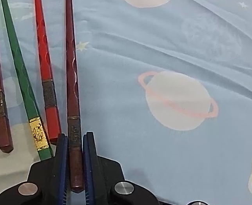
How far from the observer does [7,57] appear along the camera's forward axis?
6.11 inches

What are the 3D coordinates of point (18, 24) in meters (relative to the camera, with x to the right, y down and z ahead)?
(-0.085, -0.063, 0.173)

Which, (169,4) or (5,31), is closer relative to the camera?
(5,31)

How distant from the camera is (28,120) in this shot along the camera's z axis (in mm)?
133

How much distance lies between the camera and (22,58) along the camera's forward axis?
0.509 ft

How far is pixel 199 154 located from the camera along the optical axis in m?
0.133

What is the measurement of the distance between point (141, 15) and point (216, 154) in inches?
4.65

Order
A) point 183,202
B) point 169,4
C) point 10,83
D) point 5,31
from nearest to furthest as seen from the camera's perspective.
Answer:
1. point 183,202
2. point 10,83
3. point 5,31
4. point 169,4

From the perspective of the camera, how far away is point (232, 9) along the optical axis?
20.2 cm

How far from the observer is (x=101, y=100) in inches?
5.70

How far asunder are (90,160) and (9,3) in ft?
0.555

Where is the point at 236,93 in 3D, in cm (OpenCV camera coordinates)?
(7.7, -0.5, 15.6)

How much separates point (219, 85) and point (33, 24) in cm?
14.5

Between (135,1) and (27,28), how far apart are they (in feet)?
0.304

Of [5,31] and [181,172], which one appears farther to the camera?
[5,31]

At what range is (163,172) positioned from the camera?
4.98 inches

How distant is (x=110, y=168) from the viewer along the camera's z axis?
91 millimetres
